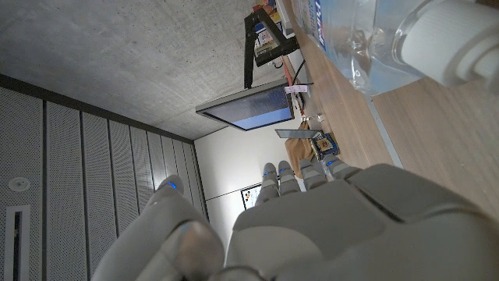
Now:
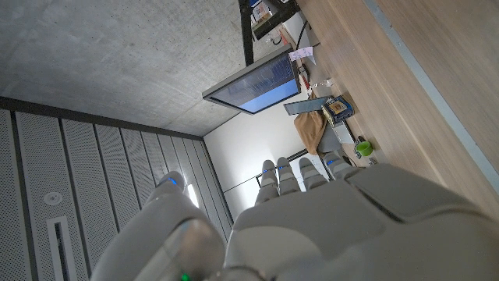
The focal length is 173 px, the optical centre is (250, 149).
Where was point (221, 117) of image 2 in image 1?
[215, 125]
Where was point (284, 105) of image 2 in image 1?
[276, 130]
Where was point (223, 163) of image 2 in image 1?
[210, 170]
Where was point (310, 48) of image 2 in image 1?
[305, 86]
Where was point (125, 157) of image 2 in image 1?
[109, 150]
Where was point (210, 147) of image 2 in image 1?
[199, 152]
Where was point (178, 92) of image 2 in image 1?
[174, 94]
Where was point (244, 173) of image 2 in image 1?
[230, 184]
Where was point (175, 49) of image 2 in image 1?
[178, 54]
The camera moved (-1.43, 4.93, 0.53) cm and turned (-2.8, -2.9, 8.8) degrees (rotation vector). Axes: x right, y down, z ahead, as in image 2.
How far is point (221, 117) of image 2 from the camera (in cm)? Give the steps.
Same point in image 1: (215, 125)
Lens distortion: small
Corrected for the turn = (215, 125) rotated by (2.8, 2.9, -8.8) degrees = (220, 122)
Disparity in y = 122 - 117 = 5 px, too small to triangulate
Depth by eye ~ 252.0 cm
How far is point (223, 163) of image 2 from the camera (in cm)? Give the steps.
Same point in image 1: (210, 170)
Lens distortion: small
Corrected for the turn = (210, 170) rotated by (2.8, 2.9, -8.8) degrees = (222, 166)
Disparity in y = 166 - 163 = 3 px, too small to triangulate
Depth by eye ~ 263.5 cm
